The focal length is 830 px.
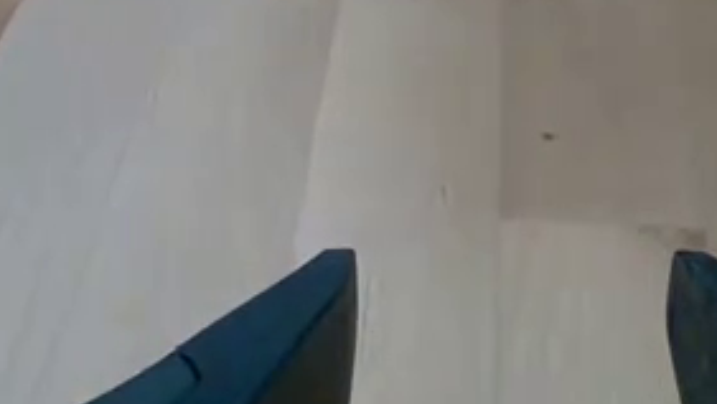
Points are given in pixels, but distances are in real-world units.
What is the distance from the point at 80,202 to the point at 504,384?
10.7 centimetres

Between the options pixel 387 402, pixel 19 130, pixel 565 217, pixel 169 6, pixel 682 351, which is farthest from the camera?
pixel 169 6

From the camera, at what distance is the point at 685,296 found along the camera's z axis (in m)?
0.096

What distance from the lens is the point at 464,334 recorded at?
17.4cm

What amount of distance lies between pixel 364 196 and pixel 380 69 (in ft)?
0.134

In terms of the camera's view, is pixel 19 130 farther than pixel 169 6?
No

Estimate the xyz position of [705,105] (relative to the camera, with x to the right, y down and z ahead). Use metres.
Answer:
(0.089, -0.025, 0.203)

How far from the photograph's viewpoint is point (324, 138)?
0.207 meters

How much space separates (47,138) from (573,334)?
13.7 cm

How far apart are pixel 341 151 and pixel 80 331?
0.232 feet

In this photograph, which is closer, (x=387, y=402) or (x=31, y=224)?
(x=387, y=402)

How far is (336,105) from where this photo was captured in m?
0.212

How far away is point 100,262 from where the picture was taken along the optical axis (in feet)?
0.627

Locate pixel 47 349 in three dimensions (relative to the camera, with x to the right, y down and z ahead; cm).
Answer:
(-6.4, 3.0, 18.1)

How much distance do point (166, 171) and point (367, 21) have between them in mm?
69

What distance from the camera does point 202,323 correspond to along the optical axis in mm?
181

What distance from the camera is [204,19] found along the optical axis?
234mm

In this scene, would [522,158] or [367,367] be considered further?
[522,158]

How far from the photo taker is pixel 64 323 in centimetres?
18.4

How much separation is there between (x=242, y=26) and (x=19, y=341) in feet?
0.327

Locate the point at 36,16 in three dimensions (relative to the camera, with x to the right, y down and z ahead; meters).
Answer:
(-0.090, -0.053, 0.239)

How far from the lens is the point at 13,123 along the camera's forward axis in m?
0.217

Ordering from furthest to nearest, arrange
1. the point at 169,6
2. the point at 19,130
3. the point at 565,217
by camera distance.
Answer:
the point at 169,6, the point at 19,130, the point at 565,217
